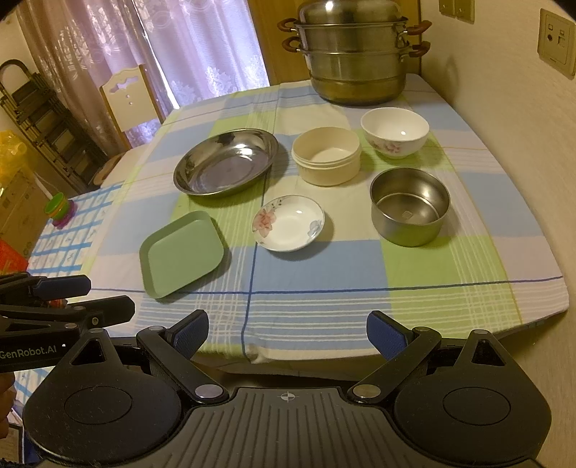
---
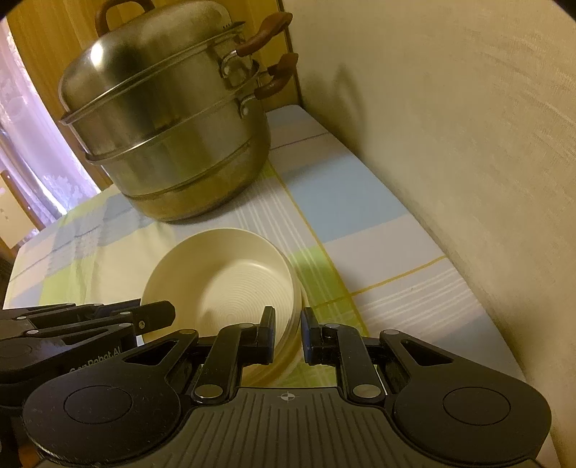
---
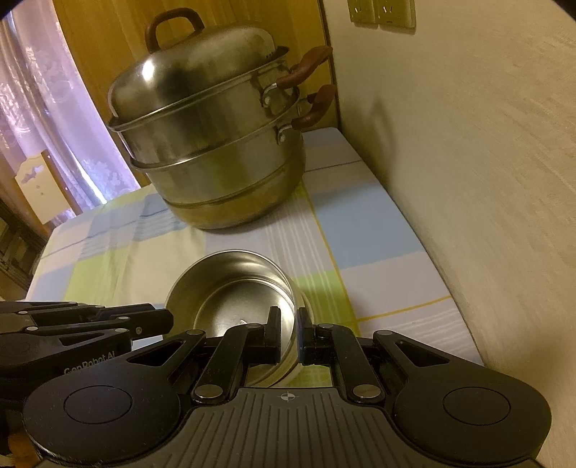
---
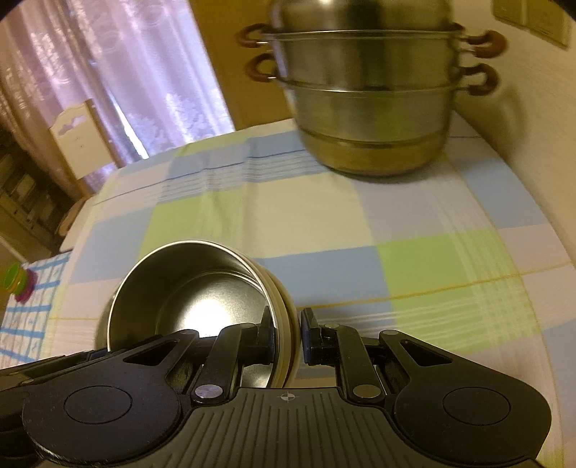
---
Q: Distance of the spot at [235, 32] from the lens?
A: About 0.380 meters
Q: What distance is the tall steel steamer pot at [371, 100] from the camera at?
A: About 0.270 meters
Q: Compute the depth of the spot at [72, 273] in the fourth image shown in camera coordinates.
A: About 0.407 meters
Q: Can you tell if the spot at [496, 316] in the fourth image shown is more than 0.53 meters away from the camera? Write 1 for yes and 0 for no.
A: 0
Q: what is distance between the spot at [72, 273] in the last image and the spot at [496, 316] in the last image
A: About 0.680 meters
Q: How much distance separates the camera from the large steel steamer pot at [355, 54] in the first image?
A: About 0.467 meters
